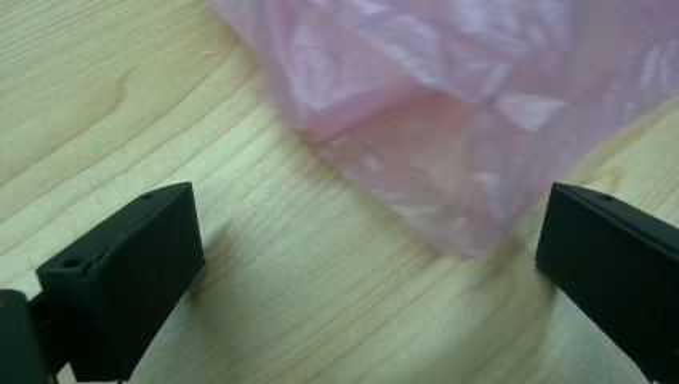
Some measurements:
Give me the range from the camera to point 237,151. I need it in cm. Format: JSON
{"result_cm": 11.0}

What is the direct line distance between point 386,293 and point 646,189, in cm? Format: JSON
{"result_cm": 8.6}

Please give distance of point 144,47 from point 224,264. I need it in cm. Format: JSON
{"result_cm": 9.1}

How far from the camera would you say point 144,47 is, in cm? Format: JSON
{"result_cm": 12.9}

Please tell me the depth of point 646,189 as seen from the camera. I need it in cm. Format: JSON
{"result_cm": 10.5}

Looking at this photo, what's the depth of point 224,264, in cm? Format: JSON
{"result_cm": 9.6}

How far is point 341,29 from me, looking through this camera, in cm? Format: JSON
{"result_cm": 11.6}

